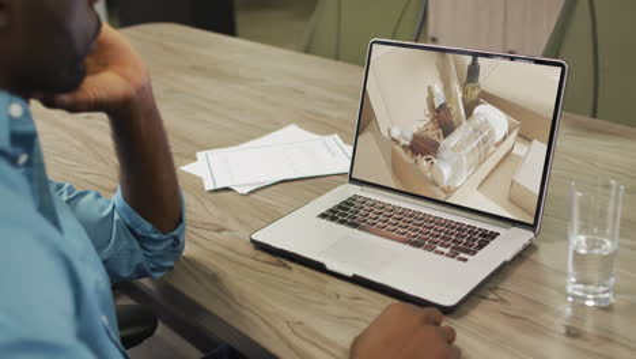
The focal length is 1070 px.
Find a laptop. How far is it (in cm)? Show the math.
Position in the image: (434, 173)
Opposite edges: (339, 276), (542, 59)
Size in the image = sqrt((542 - 339)^2 + (276 - 59)^2) = 297 px
Actual size: about 39.7 cm
Depth = focal length * actual size / size in the image = 1070 * 39.7 / 297 = 143.0 cm
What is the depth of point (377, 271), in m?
1.343
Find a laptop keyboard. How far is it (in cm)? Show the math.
Position in the image: (411, 227)
Opposite edges: (320, 214), (487, 245)
Size in the image = sqrt((487 - 320)^2 + (245 - 214)^2) = 170 px
Actual size: about 22.6 cm
Depth = focal length * actual size / size in the image = 1070 * 22.6 / 170 = 142.2 cm
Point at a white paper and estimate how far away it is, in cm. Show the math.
Position in the image: (267, 139)
Opposite edges: (184, 170), (339, 138)
Size in the image = sqrt((339 - 184)^2 + (170 - 138)^2) = 158 px
Actual size: about 26.8 cm
Depth = focal length * actual size / size in the image = 1070 * 26.8 / 158 = 181.5 cm
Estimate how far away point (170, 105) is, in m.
2.017
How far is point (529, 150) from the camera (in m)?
1.400
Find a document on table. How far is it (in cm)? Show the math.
Position in the image: (275, 162)
Opposite edges: (205, 172), (349, 154)
Size in the image = sqrt((349 - 205)^2 + (172 - 154)^2) = 145 px
Actual size: about 22.9 cm
Depth = focal length * actual size / size in the image = 1070 * 22.9 / 145 = 169.0 cm
